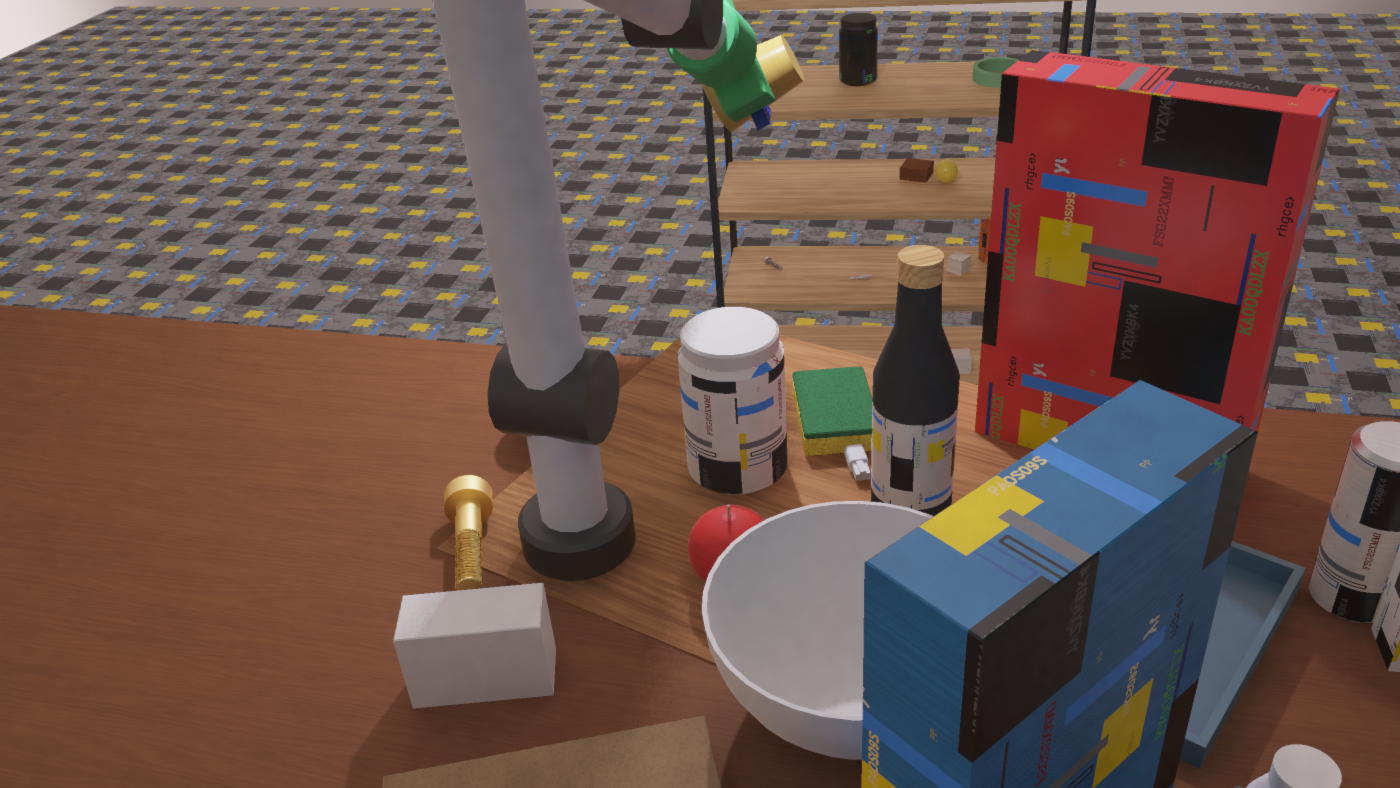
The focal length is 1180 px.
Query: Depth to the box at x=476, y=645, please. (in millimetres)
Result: 759
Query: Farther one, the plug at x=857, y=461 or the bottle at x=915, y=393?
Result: plug
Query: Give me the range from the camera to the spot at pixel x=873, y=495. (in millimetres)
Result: 881
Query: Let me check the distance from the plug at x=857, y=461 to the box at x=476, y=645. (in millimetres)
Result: 352
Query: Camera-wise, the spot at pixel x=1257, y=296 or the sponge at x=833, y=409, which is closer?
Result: spot at pixel x=1257, y=296
